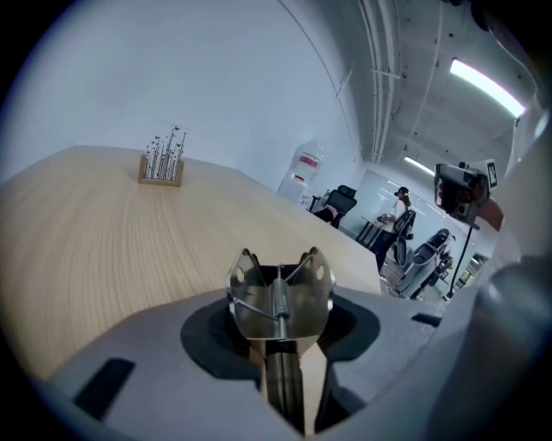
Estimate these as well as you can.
How much more remote from the camera is pixel column 392, row 201 than pixel column 302, row 145?
=> approx. 2.22 m
Where along the depth axis is pixel column 284, row 189, counting from the camera?
=> approx. 1.46 m
What's the depth of pixel column 350, row 158 in this frame?
=> approx. 2.90 m
Need depth of pixel column 203, row 143 from the camera.
=> approx. 0.68 m
whether pixel column 366, row 276 is farther from the viewer than pixel column 194, row 245
(yes/no)
=> yes
Tell me the distance between pixel column 392, row 201 and pixel column 284, row 189.
=> approx. 4.38 m
